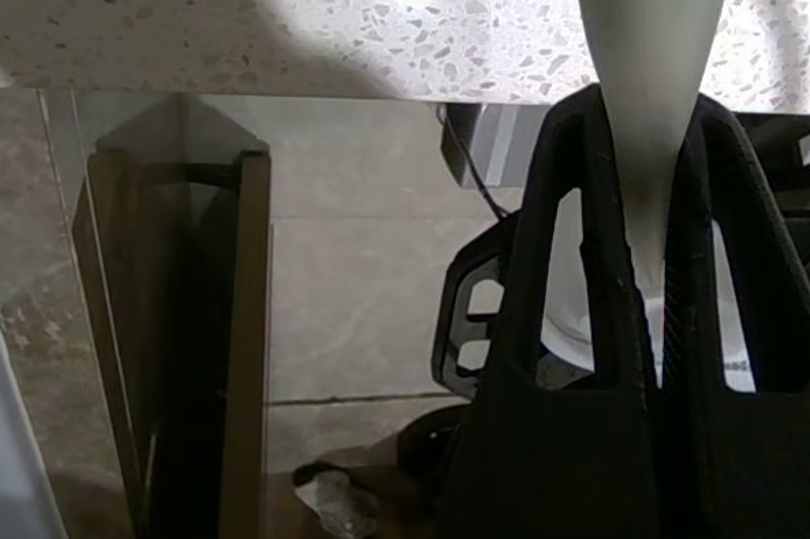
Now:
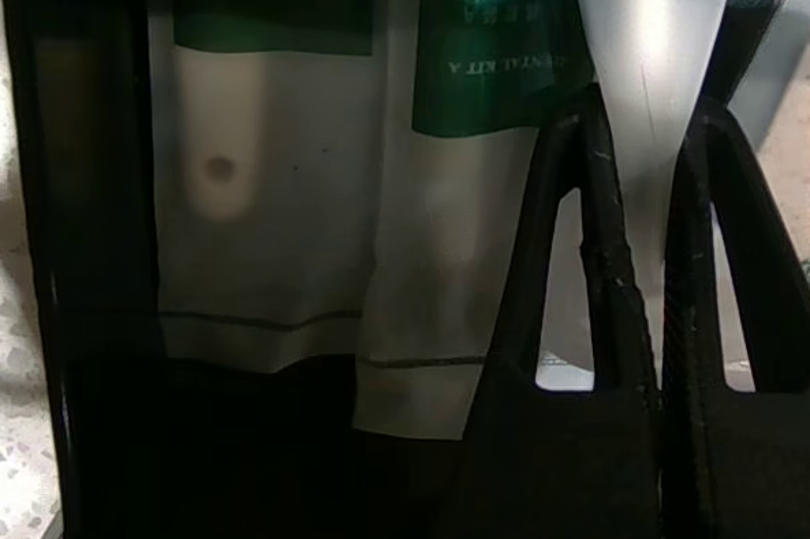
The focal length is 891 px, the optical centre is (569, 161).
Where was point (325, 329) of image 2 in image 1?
out of view
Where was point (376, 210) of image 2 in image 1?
out of view
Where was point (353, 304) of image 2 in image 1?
out of view
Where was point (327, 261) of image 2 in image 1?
out of view
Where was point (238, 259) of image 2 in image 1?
out of view
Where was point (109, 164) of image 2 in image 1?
out of view
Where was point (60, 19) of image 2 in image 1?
out of view
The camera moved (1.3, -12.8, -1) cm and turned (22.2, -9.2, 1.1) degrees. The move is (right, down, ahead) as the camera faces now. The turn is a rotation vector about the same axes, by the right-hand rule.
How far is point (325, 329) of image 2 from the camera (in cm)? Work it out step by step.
Match in image 1: out of view, so can't triangulate
Depth by eye ~ 15.2 cm
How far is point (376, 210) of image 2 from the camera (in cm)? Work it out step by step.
Match in image 1: out of view, so can't triangulate
Depth by eye ~ 14.3 cm
